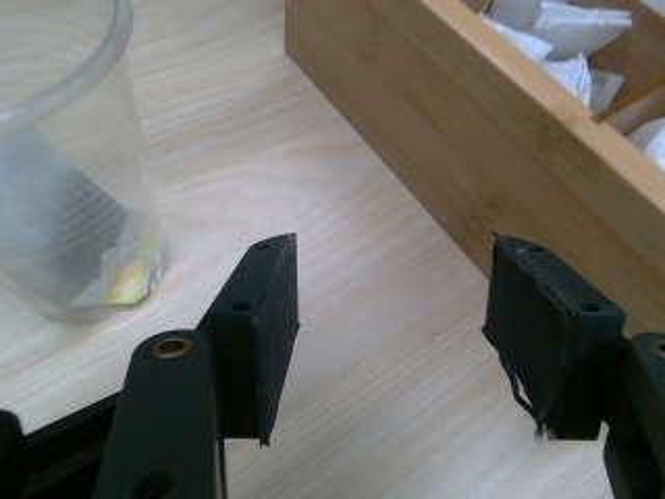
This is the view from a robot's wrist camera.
**From the camera, how far is the surface at (x=487, y=171)? Answer in centimetres.**
about 15.3 centimeters

**Which is farther from the spot the photo was taken from, the surface at (x=71, y=102) or the surface at (x=163, y=385)?**
the surface at (x=71, y=102)

**Distance of the surface at (x=612, y=375) from the lens? Answer in centimetres.**
about 7.0 centimeters

**Camera-to-surface at (x=402, y=285) range? Answer in centimetres.**
about 17.5 centimeters

**Straight-line distance, the surface at (x=100, y=171) to the surface at (x=163, y=385)? Answer in centimetres.**
about 6.6 centimeters

